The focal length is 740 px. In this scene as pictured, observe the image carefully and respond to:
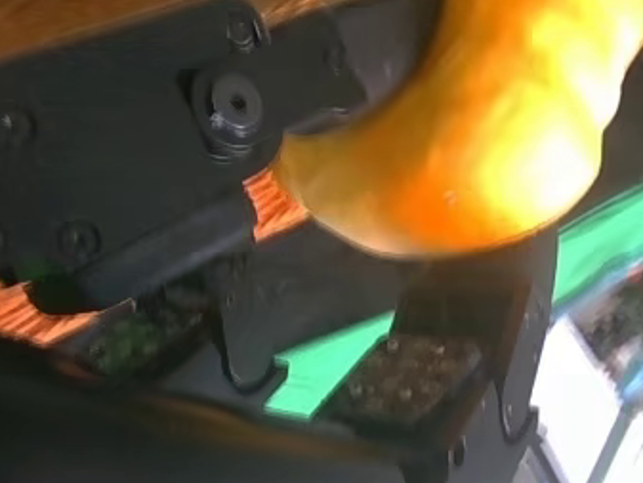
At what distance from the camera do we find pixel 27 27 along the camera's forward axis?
0.313 meters

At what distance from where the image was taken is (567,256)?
3.612ft

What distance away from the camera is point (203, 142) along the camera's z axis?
8.1 centimetres

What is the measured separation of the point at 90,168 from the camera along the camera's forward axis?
7.5cm

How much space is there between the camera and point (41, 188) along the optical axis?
0.072 metres

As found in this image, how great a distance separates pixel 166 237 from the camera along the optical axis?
0.080 metres

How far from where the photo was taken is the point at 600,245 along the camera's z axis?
118.0 cm

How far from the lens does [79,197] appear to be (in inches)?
2.93

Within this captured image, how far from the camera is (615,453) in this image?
4.826 ft
